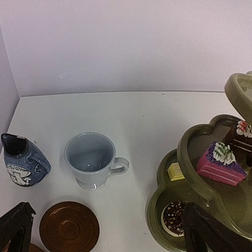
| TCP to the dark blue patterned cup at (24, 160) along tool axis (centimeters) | 18.2 |
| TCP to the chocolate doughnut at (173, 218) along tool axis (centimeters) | 11.1 |
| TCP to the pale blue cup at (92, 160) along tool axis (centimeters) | 22.3 |
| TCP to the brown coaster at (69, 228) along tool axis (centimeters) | 11.0 |
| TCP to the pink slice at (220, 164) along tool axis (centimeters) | 9.5 |
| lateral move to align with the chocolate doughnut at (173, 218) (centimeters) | 11.3 to the right |
